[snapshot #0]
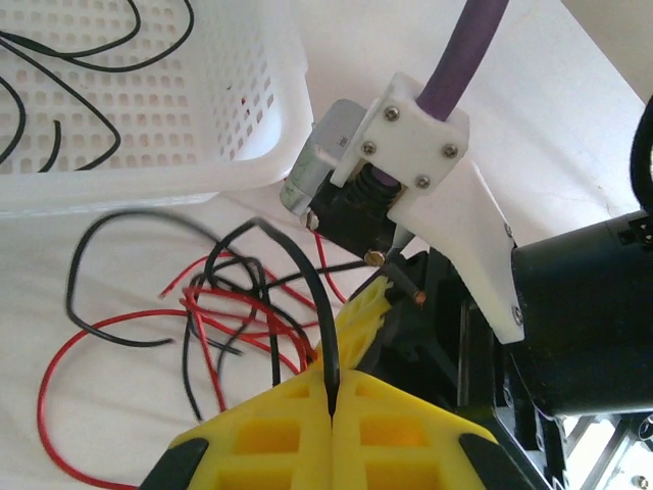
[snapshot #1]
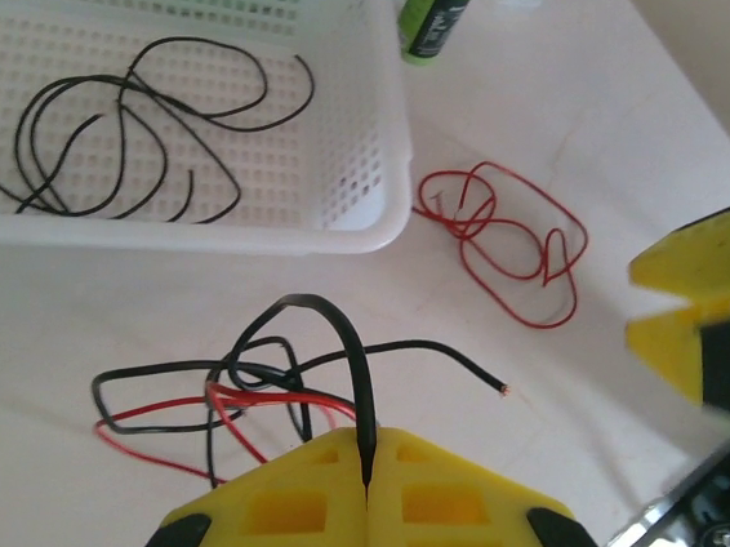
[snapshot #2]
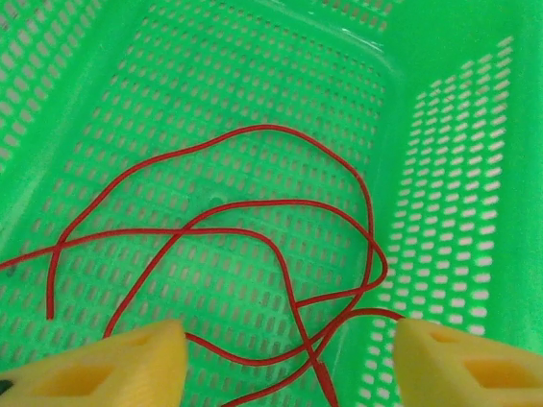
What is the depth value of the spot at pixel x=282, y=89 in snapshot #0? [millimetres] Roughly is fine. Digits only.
198
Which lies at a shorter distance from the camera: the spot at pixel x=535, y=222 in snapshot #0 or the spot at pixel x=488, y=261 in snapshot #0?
spot at pixel x=488, y=261 in snapshot #0
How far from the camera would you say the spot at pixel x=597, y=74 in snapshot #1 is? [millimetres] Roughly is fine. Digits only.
558
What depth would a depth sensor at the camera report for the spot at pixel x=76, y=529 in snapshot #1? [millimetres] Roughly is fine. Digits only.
280
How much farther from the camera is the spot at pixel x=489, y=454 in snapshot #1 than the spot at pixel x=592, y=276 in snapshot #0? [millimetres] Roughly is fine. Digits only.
256
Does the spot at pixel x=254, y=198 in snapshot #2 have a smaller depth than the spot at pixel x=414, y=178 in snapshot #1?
yep
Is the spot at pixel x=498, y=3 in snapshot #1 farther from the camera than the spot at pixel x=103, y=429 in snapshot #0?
yep
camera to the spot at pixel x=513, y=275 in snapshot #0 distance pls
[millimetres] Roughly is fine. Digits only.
125
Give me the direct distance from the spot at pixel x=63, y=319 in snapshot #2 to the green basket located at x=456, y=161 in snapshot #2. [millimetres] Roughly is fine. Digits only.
214
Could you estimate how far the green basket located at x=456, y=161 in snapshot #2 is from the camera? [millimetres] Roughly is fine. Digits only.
195
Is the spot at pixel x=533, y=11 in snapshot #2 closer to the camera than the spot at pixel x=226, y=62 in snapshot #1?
yep
